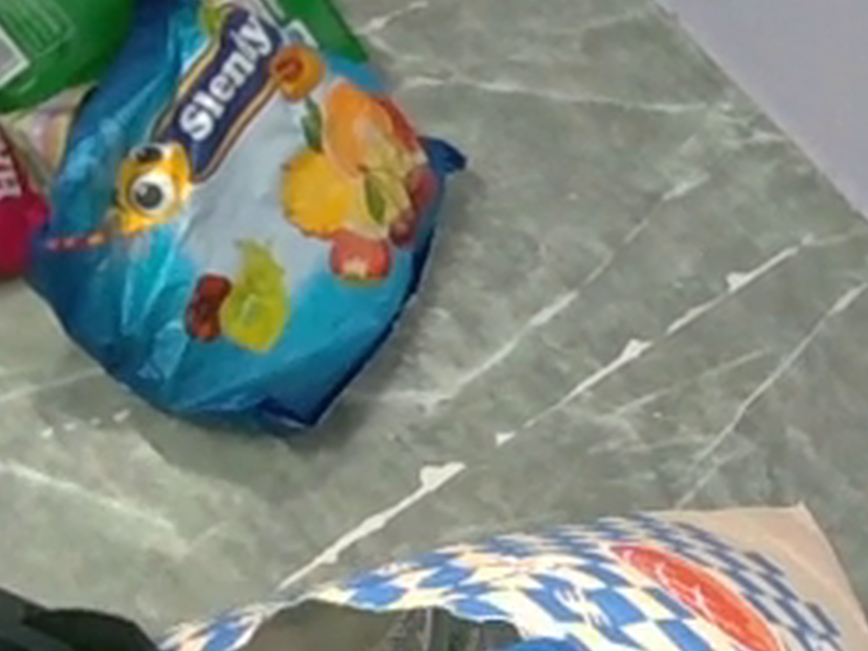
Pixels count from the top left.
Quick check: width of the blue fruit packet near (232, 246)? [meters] About 0.155 m
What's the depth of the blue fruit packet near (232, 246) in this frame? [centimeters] About 56.4 cm
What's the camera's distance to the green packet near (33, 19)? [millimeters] About 569 mm
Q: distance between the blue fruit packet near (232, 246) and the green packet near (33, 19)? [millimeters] About 128 mm
